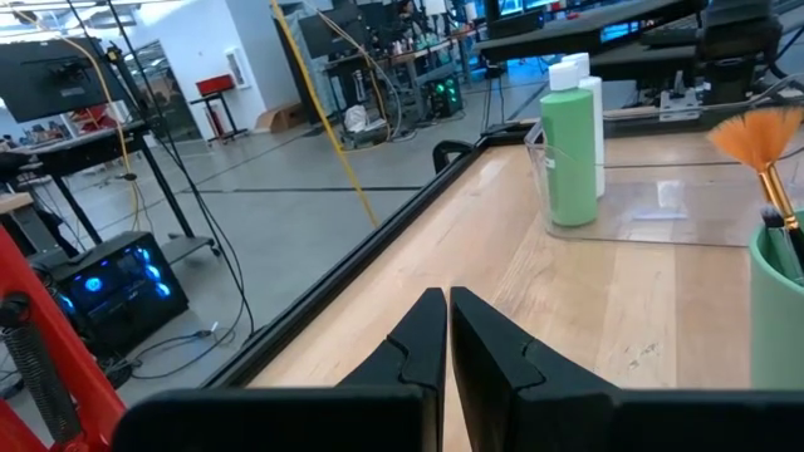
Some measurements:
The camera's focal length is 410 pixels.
The distance separating the green cup from the fingertips is 0.13 m.
The approach-axis offset between the TCP and the white bottle at (x=591, y=82) is 0.33 m.
Laterally, the white bottle at (x=591, y=82) lies away from the gripper tips by 0.17 m to the right.
